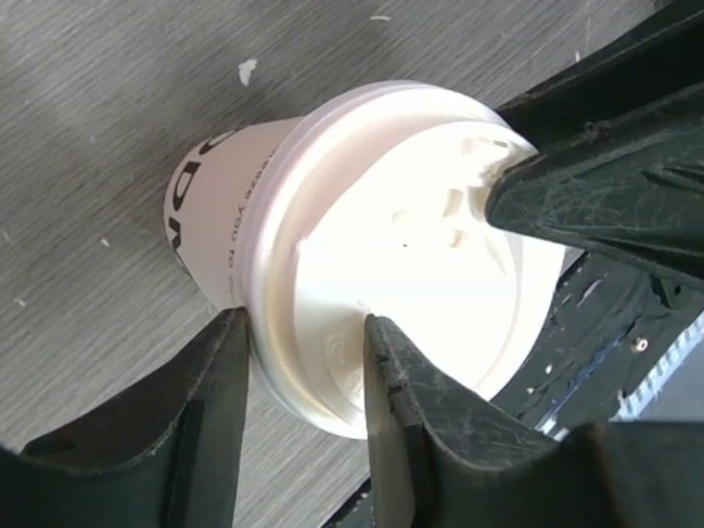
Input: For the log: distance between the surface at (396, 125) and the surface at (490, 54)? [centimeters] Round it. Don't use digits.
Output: nineteen centimetres
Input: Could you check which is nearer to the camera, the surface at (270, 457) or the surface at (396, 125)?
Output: the surface at (396, 125)
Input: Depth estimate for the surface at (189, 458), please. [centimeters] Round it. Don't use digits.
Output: eight centimetres
